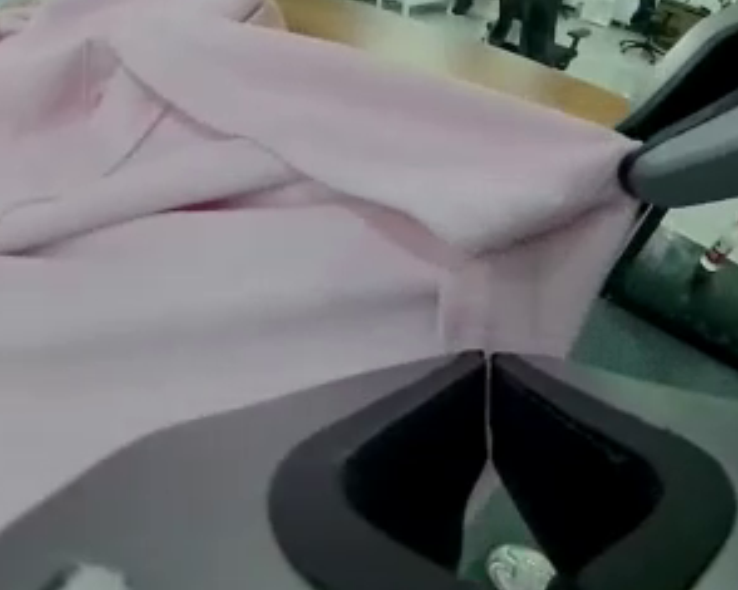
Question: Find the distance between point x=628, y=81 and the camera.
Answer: 268.0 cm

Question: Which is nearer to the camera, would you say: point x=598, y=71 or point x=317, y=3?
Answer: Point x=317, y=3

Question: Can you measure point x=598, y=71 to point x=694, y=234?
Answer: 281.1 cm

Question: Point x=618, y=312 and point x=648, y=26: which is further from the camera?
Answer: Point x=648, y=26

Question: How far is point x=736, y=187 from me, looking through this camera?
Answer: 8.8 cm

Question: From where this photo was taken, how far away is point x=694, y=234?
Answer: 109.1 cm

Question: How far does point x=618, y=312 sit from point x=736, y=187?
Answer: 105.5 cm

